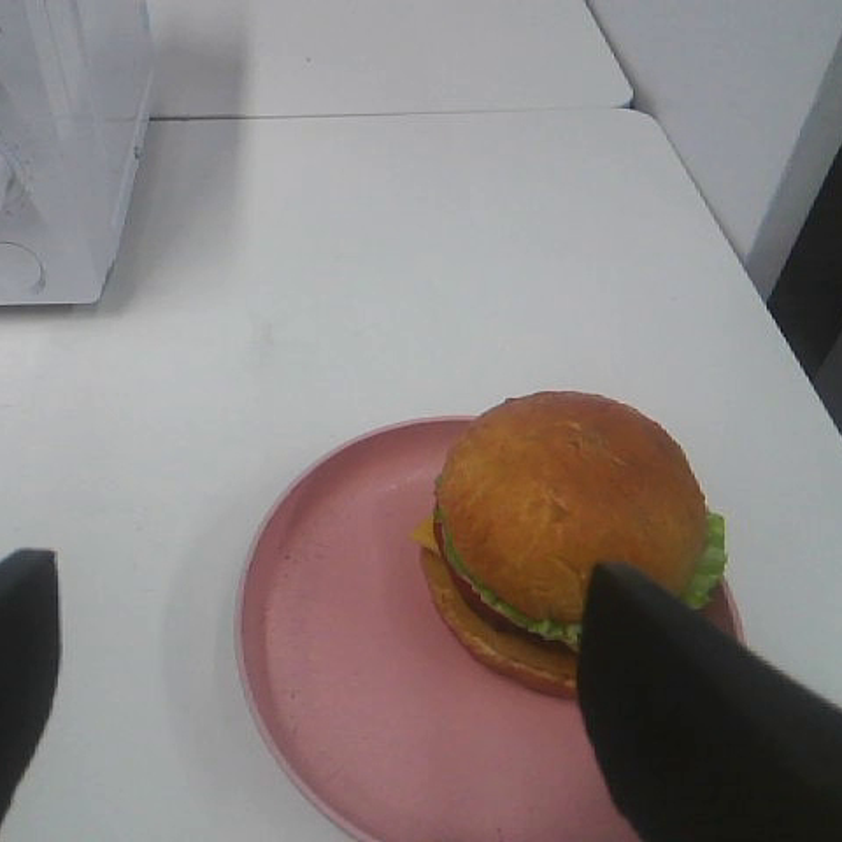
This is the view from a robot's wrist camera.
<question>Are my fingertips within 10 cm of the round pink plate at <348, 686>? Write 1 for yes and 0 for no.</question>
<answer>0</answer>
